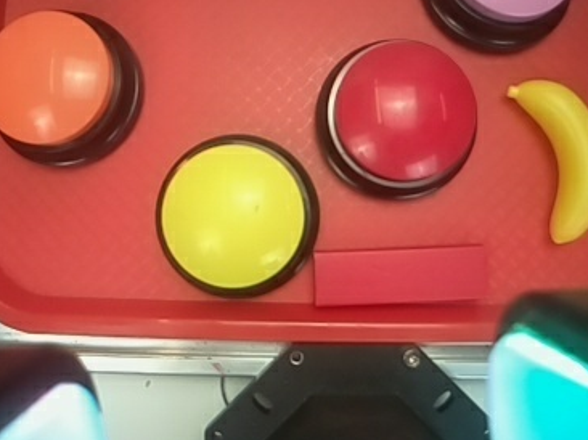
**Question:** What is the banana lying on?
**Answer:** the red tray

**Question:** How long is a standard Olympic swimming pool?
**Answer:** 50 metres

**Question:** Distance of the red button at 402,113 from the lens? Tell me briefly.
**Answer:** Its depth is about 26.2 cm.

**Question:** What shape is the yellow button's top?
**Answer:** round

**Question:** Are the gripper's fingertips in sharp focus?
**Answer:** no, they're blurry

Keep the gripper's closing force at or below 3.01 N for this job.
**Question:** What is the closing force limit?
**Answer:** 3.01 N

